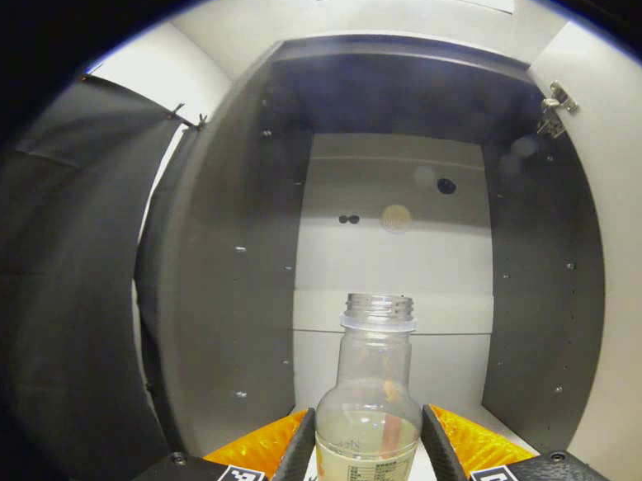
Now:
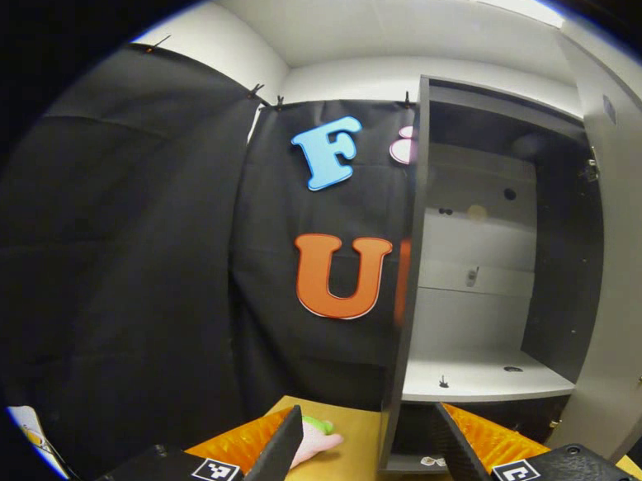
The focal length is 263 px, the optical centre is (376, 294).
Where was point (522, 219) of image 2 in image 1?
[468, 218]
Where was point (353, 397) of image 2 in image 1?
hidden
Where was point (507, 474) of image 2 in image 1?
on the gripper
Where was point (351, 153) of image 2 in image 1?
hidden
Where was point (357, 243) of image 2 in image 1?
hidden
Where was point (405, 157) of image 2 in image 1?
hidden
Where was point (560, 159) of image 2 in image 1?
[511, 125]
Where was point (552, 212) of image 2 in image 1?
[509, 201]
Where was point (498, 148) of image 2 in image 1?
[421, 126]
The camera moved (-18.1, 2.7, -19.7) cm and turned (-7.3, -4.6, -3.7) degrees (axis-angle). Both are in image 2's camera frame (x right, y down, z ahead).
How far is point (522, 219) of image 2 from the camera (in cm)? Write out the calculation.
Same point in image 1: (468, 218)
Lens distortion: too large to triangulate
Depth by eye ≈ 62.2 cm
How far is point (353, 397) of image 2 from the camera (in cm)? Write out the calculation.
Same point in image 1: hidden, so can't triangulate
Depth by eye ≈ 90.5 cm
